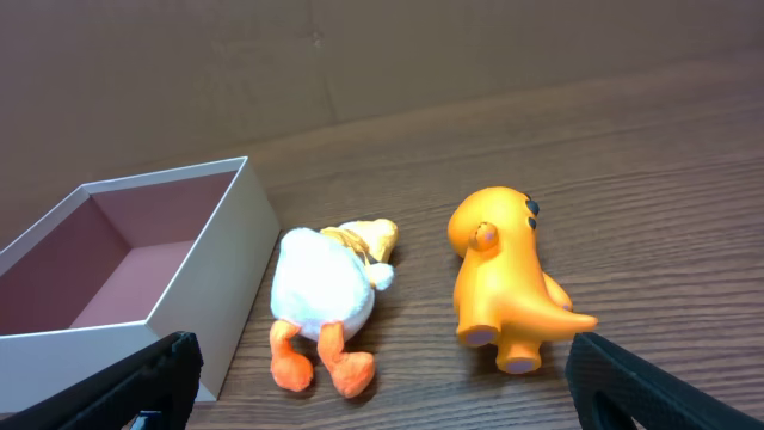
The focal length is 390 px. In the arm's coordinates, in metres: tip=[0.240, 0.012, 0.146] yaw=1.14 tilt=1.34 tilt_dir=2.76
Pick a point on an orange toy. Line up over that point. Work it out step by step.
Orange toy: at (513, 305)
Going straight down, the gripper lands: below the picture
Error right in the picture: about 0.057 m
Error up in the picture: about 0.087 m
Picture right, in the arm's axes = (cos(yaw), sin(yaw)) = (cos(1.14), sin(1.14)) = (0.418, 0.909)
Picture up, in the arm's axes = (-sin(yaw), cos(yaw)) = (-0.909, 0.418)
Move = error right * picture right + error up * picture up = 0.057 * (0.418, 0.909) + 0.087 * (-0.909, 0.418) = (-0.055, 0.088) m
Goal = tip + move = (0.240, 0.012) + (-0.055, 0.088) = (0.185, 0.100) m
Length of the move = sqrt((-0.055)^2 + 0.088^2) = 0.104 m
Lined up before moving (within 0.02 m)? 0.104 >= 0.02, so no
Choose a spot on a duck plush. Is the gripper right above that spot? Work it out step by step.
Duck plush: at (332, 268)
Going straight down, the gripper lands: below the picture
Error right in the picture: about -0.052 m
Error up in the picture: about 0.131 m
Picture right, in the arm's axes = (cos(yaw), sin(yaw)) = (cos(1.14), sin(1.14)) = (0.418, 0.909)
Picture up, in the arm's axes = (-sin(yaw), cos(yaw)) = (-0.909, 0.418)
Move = error right * picture right + error up * picture up = -0.052 * (0.418, 0.909) + 0.131 * (-0.909, 0.418) = (-0.141, 0.007) m
Goal = tip + move = (0.240, 0.012) + (-0.141, 0.007) = (0.099, 0.019) m
Length of the move = sqrt((-0.141)^2 + 0.007^2) = 0.141 m
Lined up (within 0.02 m)? 0.141 >= 0.02, so no
